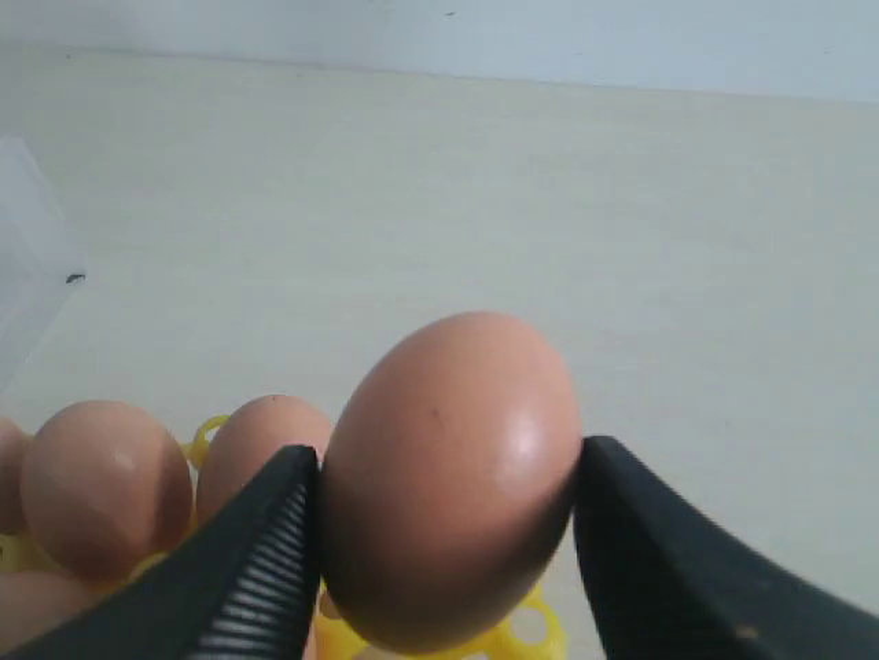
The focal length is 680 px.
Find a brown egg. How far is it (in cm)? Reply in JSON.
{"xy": [105, 473], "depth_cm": 17.9}
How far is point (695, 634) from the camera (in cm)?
7.0
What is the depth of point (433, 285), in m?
0.32
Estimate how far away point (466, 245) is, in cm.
34.1
